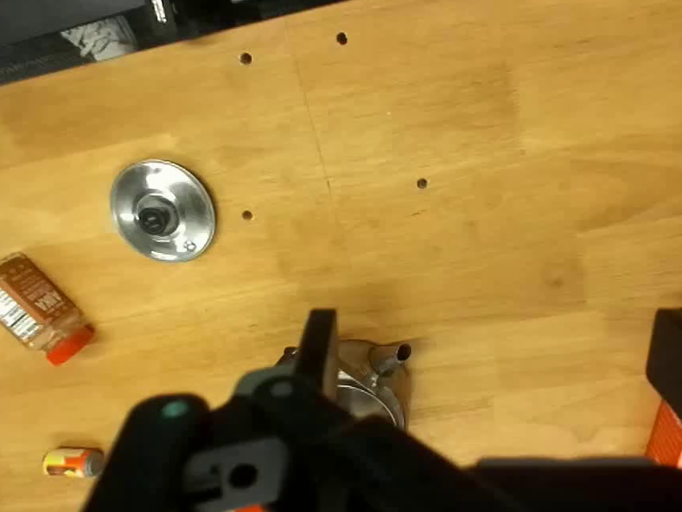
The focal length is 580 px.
As far as I can tell, the surface at 142,325 is 0.599 meters from the camera.
The picture puts the pot at pixel 393,384 at a depth of 0.518 meters.
From where the picture was taken, the surface at 567,494 is about 0.085 meters away.
Of the surface at 529,140 and the surface at 80,361, the camera is farther from the surface at 80,361.
Going straight from the pot at pixel 393,384 to the surface at 593,129 covers 0.273 meters.
The distance between the lens and the surface at 593,249 is 0.490 meters.
Seen from the camera, the surface at 593,129 lies at a depth of 0.455 meters.
